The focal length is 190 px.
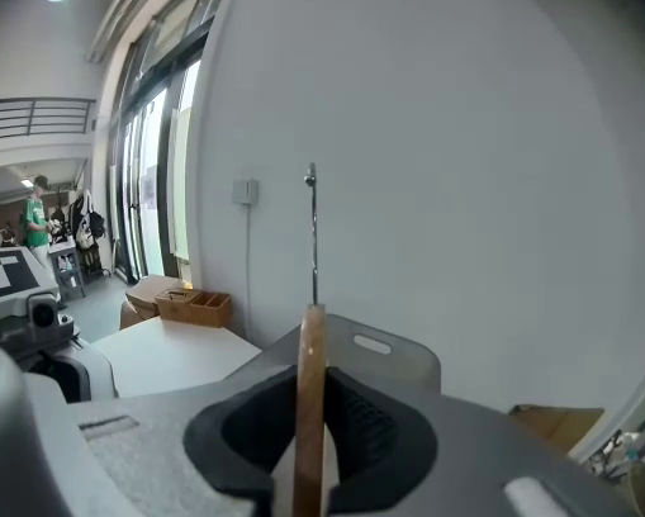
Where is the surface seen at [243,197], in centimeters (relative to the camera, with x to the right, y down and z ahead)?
(-26.1, -20.9, 60.0)

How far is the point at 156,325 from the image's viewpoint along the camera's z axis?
0.583 metres

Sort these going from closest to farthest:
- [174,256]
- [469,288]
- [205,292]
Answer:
[469,288], [205,292], [174,256]

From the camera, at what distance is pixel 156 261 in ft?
5.288

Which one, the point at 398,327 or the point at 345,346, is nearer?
the point at 345,346

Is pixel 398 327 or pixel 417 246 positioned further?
pixel 398 327

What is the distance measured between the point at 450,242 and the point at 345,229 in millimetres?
270

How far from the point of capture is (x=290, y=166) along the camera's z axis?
0.539m

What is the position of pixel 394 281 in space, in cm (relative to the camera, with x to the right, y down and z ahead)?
(19.3, 6.1, 49.0)

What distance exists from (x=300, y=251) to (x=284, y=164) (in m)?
0.273

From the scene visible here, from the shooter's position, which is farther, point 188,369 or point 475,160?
point 188,369

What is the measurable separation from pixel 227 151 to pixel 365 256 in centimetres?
62.0

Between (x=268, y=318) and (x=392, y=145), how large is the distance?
691mm

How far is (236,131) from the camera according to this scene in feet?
1.926

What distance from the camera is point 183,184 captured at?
1261 mm

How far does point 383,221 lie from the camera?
473 mm

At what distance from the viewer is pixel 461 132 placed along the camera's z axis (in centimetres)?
35.8

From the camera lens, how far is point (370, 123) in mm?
434

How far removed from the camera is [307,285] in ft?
1.947

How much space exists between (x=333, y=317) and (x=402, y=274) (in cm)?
21.8

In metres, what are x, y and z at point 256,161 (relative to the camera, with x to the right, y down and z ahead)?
(-0.214, -0.324, 0.579)

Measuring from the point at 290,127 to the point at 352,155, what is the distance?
0.218 m

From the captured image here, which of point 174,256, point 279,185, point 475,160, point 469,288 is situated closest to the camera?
point 475,160
